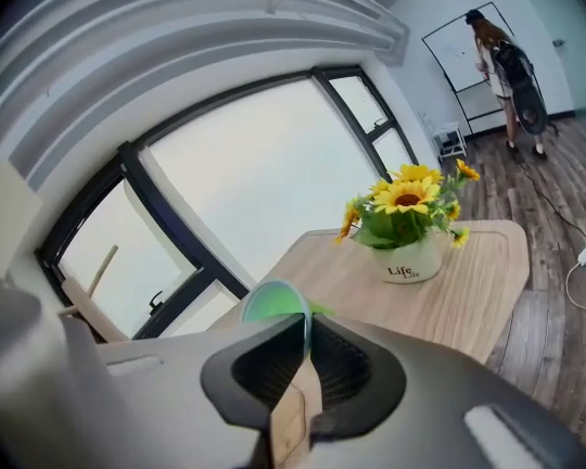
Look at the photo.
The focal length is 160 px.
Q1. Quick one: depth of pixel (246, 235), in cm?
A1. 104.8 cm

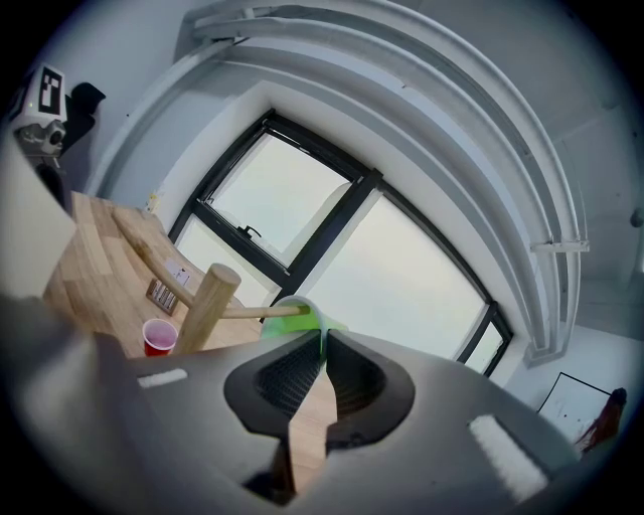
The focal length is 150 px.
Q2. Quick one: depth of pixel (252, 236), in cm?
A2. 95.6 cm

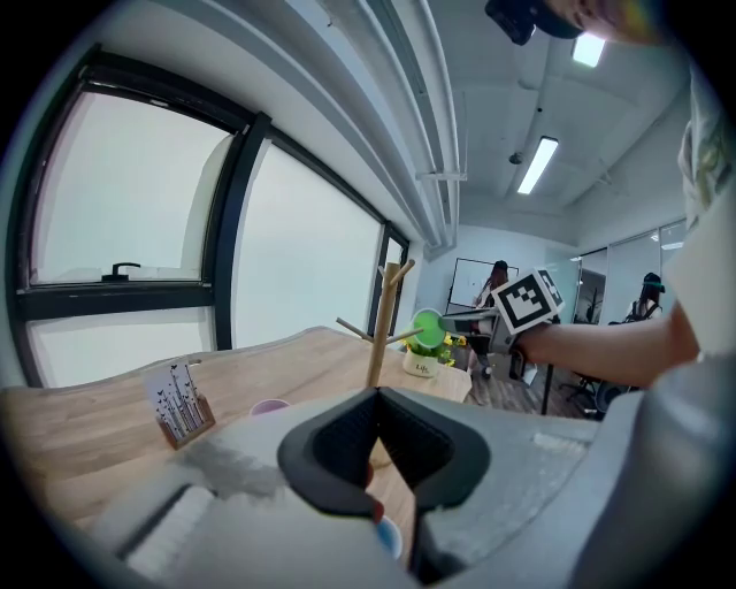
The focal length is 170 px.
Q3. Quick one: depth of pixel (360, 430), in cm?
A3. 8.4 cm

